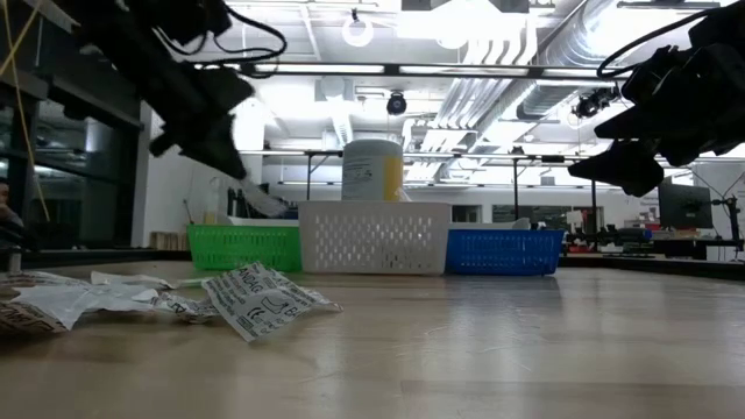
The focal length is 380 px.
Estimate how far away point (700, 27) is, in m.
0.39
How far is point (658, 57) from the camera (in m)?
0.38
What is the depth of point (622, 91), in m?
0.43
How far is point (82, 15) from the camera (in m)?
0.40
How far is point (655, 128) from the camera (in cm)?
33.2
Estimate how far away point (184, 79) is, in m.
0.42
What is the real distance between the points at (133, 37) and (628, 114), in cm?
49.1
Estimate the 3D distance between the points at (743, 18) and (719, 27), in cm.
1.7
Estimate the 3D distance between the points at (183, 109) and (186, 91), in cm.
2.2
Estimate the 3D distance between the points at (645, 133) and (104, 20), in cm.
53.1
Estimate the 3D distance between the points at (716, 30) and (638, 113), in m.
0.14
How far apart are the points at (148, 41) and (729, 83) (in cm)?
52.9
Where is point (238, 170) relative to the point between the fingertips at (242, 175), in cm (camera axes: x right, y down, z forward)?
-0.2, -0.5, -1.2
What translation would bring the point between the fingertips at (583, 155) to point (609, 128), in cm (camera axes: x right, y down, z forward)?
0.3, -1.9, -3.8
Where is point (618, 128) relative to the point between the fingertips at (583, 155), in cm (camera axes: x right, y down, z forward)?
0.9, -1.8, -4.1
